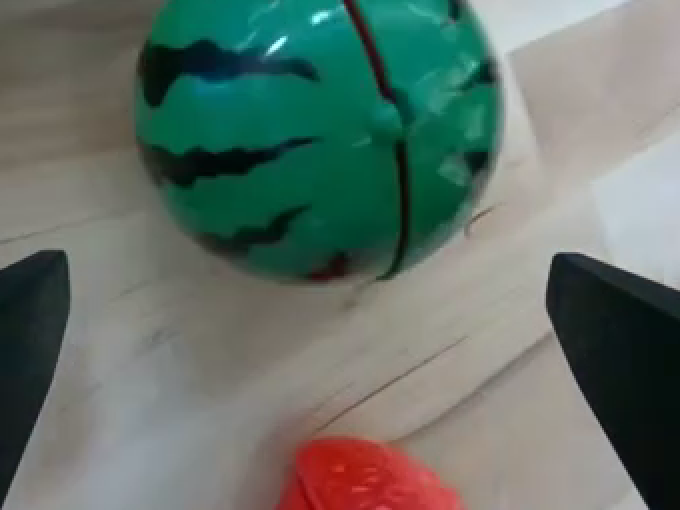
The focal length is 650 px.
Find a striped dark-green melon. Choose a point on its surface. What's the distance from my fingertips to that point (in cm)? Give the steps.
Where the fingertips would meet: at (313, 279), depth ≈ 11.0 cm
Striped dark-green melon: at (321, 101), depth ≈ 9.1 cm
Ahead = object depth − fingertip depth = 9.1 − 11.0 = -1.9 cm
Right of the fingertips ≈ -0.1 cm
Down from the fingertips ≈ -2.8 cm
Total distance = √(ahead² + right² + down²) = √((-1.9)² + (-0.1)² + (-2.8)²) = 3.4 cm
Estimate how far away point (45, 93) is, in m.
0.13
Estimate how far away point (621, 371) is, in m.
0.09
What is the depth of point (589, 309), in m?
0.10
